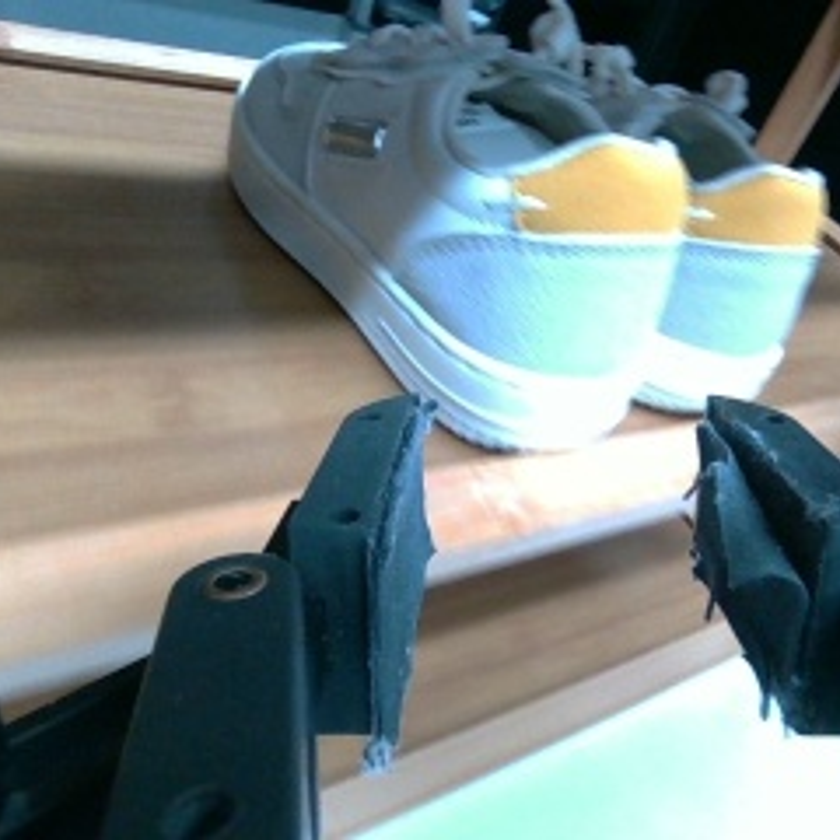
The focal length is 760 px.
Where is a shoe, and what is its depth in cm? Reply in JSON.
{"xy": [477, 218], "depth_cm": 15.2}
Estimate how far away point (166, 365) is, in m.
0.164
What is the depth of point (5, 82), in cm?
22.3
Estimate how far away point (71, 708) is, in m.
0.066
